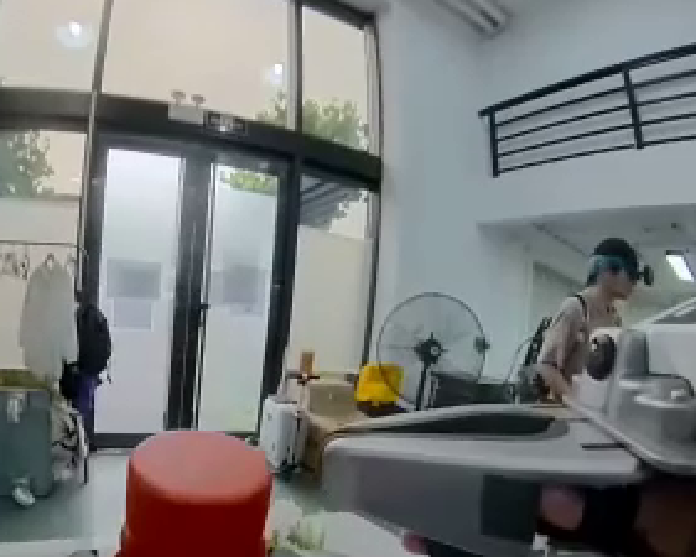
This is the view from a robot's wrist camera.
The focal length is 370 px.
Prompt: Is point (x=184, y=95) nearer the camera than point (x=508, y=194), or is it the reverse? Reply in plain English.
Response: Point (x=184, y=95) is closest.

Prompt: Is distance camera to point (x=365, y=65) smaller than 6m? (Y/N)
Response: Y

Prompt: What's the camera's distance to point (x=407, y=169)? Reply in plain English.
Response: 3.82m or so.

